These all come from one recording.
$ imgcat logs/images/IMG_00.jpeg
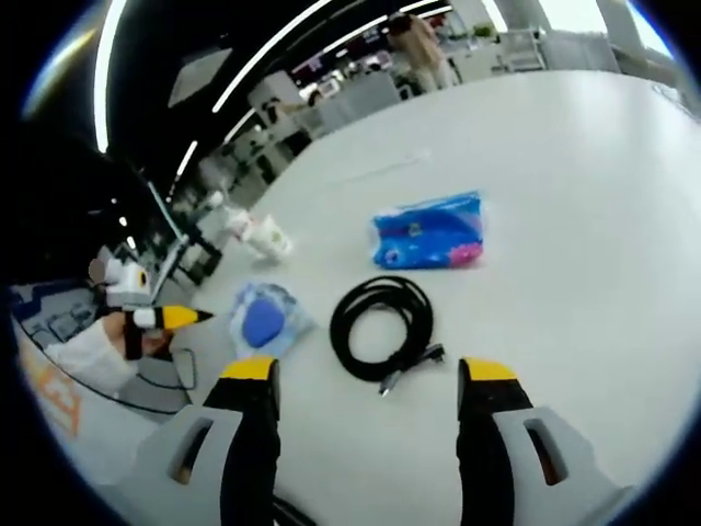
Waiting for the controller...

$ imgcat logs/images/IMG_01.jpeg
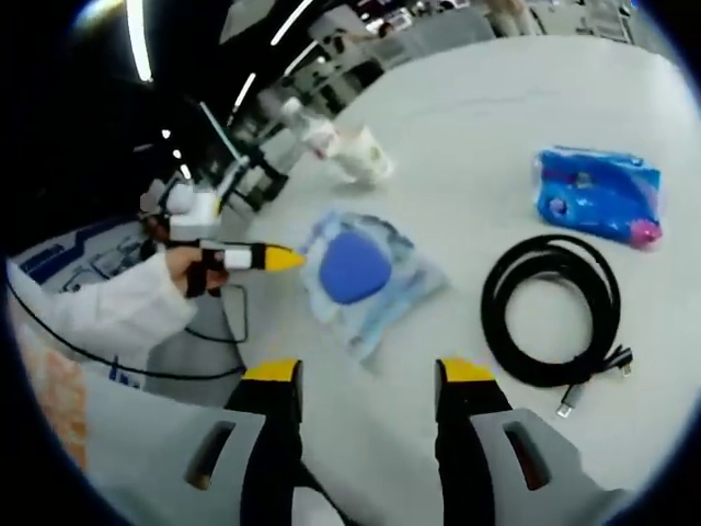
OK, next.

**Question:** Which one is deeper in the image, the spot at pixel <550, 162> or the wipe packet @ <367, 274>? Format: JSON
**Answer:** {"answer": "wipe packet @ <367, 274>"}

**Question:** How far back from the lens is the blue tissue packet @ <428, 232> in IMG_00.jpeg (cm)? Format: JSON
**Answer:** {"answer_cm": 25.7}

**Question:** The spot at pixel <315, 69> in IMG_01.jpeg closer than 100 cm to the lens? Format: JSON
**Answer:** {"answer": false}

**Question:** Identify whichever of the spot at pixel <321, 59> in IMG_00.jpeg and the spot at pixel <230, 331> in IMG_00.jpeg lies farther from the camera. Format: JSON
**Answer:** {"answer": "spot at pixel <321, 59> in IMG_00.jpeg"}

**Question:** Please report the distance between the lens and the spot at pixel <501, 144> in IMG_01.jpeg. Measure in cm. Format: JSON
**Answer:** {"answer_cm": 22.1}

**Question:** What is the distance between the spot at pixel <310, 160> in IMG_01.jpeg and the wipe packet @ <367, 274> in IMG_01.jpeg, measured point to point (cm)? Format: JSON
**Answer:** {"answer_cm": 51.7}

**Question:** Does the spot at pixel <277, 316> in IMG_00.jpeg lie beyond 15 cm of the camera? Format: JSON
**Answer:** {"answer": true}

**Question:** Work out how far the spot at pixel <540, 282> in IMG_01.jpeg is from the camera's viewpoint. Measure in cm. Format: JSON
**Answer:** {"answer_cm": 13.3}

